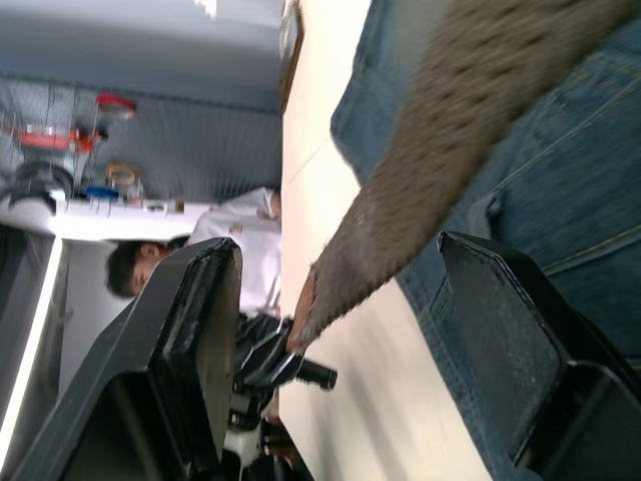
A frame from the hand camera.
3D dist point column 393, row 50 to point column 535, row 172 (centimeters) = 21.1
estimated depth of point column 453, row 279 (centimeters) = 9.8
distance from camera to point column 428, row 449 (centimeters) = 24.7
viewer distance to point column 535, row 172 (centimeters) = 14.9
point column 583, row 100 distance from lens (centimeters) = 12.8
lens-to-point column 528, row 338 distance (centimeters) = 6.4
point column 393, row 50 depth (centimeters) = 31.7
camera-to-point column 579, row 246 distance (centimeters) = 13.0
